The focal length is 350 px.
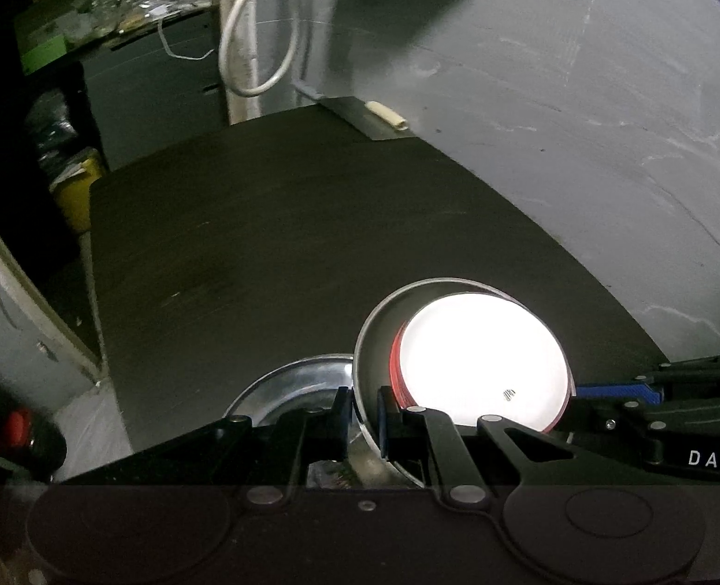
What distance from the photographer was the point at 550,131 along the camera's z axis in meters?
0.325

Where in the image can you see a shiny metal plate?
(298,386)

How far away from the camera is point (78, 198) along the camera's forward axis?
1.170 meters

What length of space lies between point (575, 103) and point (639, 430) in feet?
1.101

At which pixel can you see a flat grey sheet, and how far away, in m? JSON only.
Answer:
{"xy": [363, 117], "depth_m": 0.521}

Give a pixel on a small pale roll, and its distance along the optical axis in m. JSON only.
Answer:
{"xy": [388, 116], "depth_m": 0.508}

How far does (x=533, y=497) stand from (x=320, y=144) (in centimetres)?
49.0

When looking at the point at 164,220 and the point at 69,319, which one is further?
the point at 69,319

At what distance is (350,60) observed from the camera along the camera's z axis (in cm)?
53.6

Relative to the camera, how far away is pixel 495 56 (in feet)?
1.077

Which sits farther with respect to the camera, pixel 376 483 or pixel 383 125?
pixel 383 125

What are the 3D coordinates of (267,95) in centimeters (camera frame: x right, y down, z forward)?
(-22.2, -47.5, 71.9)

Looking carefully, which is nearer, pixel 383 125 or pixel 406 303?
pixel 406 303

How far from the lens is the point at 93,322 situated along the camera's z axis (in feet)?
3.389

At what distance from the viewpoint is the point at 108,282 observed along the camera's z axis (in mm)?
294

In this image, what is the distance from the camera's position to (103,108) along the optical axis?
28.38 inches

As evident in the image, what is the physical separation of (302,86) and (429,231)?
431mm

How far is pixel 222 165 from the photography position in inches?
16.62

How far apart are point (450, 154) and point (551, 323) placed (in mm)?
293

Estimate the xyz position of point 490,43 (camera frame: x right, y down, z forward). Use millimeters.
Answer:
(156, -307, 322)
